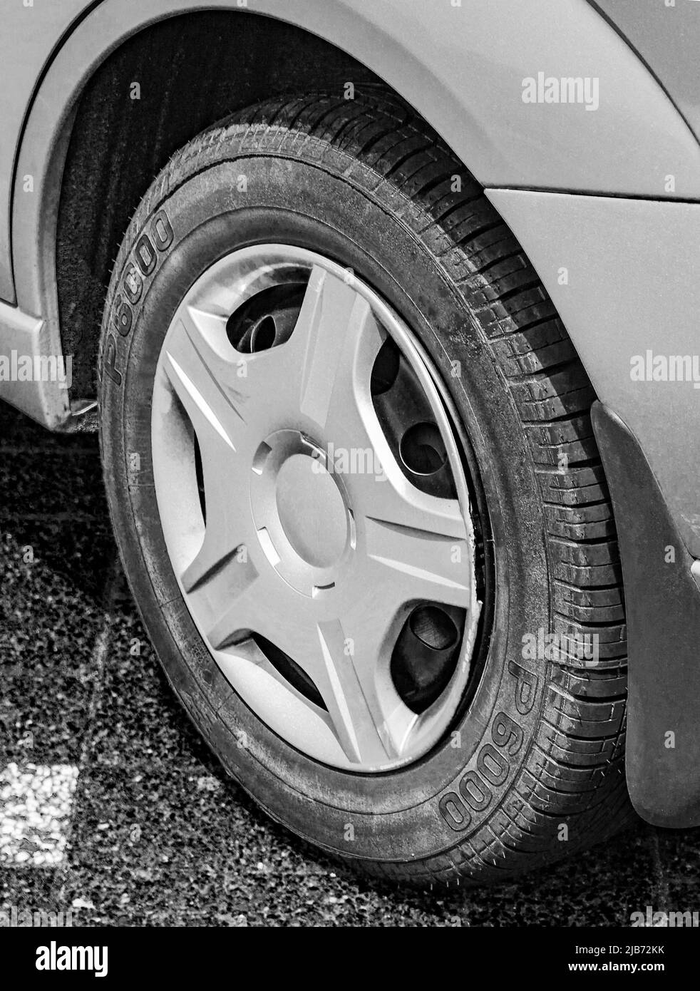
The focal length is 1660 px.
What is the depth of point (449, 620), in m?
1.256
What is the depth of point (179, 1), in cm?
126.0
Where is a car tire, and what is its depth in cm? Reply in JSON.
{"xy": [510, 455], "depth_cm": 113.4}
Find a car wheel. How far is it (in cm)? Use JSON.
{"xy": [367, 493], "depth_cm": 123.2}
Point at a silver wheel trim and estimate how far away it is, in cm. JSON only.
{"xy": [271, 490], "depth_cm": 132.9}
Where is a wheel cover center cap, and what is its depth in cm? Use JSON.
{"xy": [311, 510], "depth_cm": 128.9}
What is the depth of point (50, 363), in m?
1.495
